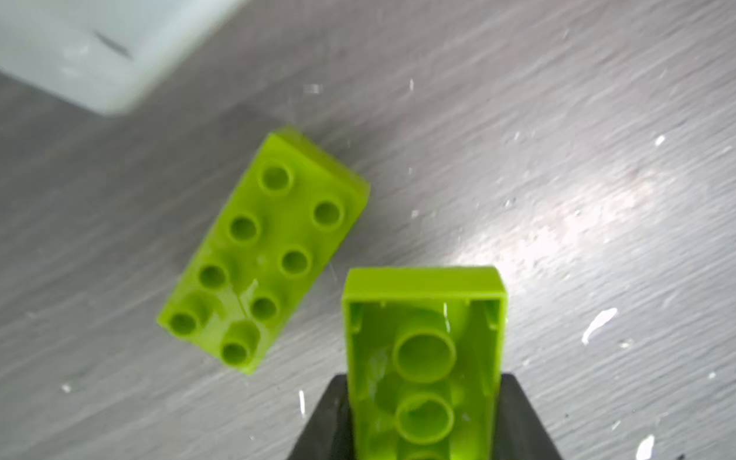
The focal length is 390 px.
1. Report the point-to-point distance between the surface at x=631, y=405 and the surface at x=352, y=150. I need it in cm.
14 cm
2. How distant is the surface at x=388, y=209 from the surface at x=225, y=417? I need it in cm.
10 cm
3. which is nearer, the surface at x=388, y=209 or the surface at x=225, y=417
the surface at x=388, y=209
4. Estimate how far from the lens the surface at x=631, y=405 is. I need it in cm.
15 cm
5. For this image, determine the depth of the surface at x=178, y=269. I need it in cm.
14 cm
